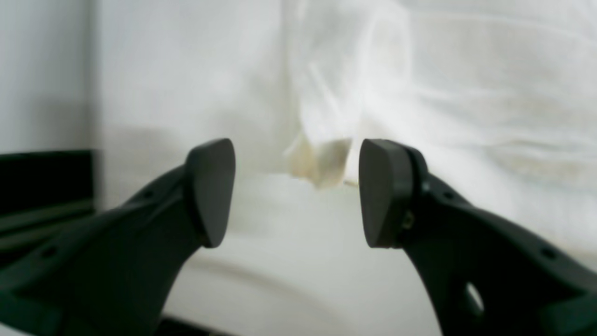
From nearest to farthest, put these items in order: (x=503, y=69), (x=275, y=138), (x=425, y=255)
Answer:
(x=425, y=255)
(x=503, y=69)
(x=275, y=138)

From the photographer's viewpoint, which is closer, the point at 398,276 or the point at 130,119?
the point at 398,276

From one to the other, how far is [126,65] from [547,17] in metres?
0.301

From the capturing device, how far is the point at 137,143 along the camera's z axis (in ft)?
0.764

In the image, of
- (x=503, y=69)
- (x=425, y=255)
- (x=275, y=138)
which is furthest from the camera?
(x=275, y=138)

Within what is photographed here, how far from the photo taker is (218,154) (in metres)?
0.101

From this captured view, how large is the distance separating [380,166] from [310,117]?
95 millimetres

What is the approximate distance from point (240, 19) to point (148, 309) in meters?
0.189

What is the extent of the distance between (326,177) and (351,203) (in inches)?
0.96

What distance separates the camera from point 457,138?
0.473 ft

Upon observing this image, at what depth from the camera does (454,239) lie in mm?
69

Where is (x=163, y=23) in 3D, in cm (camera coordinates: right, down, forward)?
(-11.6, -12.3, 20.9)

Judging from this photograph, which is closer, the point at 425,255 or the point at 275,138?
the point at 425,255

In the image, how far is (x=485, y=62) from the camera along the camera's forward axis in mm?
135

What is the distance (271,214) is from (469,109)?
145 mm

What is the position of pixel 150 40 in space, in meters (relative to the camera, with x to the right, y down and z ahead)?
(-0.130, -0.111, 0.215)

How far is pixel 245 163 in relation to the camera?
0.197 m

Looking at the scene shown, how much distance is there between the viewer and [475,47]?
0.447 feet

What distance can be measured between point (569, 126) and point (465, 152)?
4.8 centimetres

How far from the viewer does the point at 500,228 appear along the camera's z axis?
58 millimetres

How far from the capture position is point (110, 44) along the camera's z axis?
0.230 meters

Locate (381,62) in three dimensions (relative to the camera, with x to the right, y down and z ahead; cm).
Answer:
(4.7, -6.6, 15.4)

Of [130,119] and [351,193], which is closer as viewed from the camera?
[351,193]
